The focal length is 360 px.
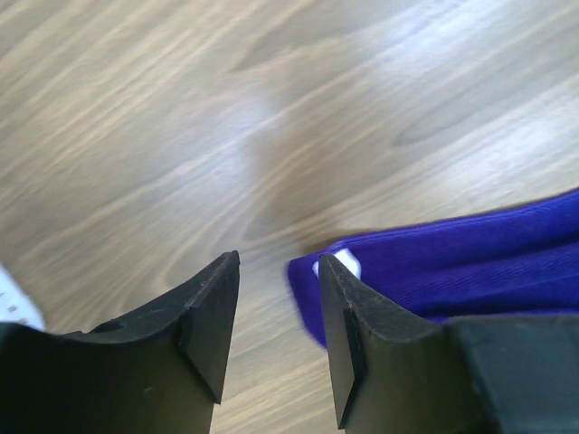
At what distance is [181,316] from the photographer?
3.24 inches

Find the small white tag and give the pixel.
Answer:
[352,268]

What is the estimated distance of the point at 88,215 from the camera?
0.200 m

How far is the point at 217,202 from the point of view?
7.72 inches

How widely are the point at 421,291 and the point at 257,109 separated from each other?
5.25 inches

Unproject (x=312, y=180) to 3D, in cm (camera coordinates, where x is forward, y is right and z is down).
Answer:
(19.1, 1.1, -2.2)

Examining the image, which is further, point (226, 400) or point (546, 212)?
point (226, 400)

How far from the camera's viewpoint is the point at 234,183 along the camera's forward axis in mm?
193

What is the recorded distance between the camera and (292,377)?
0.755 feet

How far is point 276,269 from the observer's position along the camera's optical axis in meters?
0.207

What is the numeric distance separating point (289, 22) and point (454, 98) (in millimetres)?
90

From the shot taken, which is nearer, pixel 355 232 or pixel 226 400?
pixel 355 232

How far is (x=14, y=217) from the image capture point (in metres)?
0.201

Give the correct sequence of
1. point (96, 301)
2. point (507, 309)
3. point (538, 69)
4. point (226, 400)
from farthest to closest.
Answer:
point (226, 400), point (96, 301), point (507, 309), point (538, 69)

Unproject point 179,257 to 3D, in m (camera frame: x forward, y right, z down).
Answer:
(0.206, -0.066, 0.021)

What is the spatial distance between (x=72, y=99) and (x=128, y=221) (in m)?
0.070

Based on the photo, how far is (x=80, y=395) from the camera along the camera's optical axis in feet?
0.144

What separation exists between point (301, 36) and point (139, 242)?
5.59 inches
